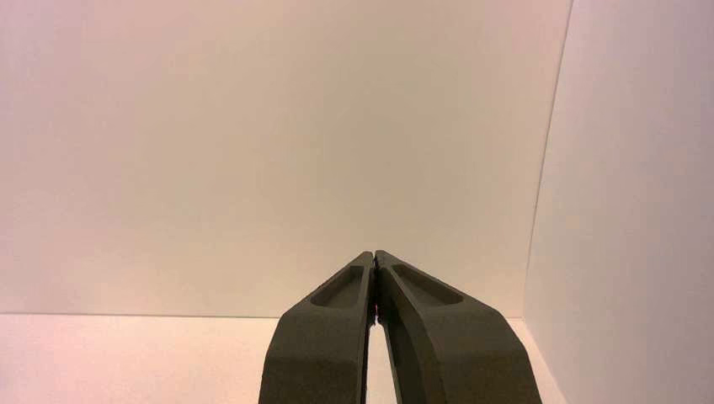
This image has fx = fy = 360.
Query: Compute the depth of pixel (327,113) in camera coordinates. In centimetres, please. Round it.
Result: 55
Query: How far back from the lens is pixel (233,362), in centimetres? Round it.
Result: 59
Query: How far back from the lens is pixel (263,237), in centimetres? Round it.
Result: 63
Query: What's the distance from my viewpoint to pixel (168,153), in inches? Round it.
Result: 23
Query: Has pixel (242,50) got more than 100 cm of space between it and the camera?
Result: No.
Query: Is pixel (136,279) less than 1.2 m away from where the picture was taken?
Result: Yes.
